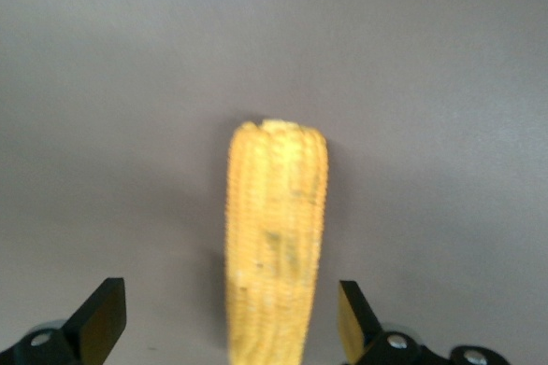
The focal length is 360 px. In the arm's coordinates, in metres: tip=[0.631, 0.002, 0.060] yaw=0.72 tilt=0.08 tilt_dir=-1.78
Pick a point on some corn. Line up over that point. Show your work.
Corn: at (275, 240)
Going straight down, the gripper lands at: (238, 271)
Error right in the image ≈ 0.018 m
Error up in the image ≈ 0.019 m
Image right, in the arm's axes = (cos(yaw), sin(yaw)) = (cos(0.72), sin(0.72)) = (0.752, 0.659)
Image up, in the arm's axes = (-sin(yaw), cos(yaw)) = (-0.659, 0.752)
Move = error right × image right + error up × image up = 0.018 × (0.752, 0.659) + 0.019 × (-0.659, 0.752) = (0.001, 0.026) m
Goal = tip + move = (0.631, 0.002) + (0.001, 0.026) = (0.632, 0.028) m
Distance to move = √(0.001² + 0.026²) = 0.026 m
Already lined up (within 0.02 m)? 0.026 ≥ 0.02, so no
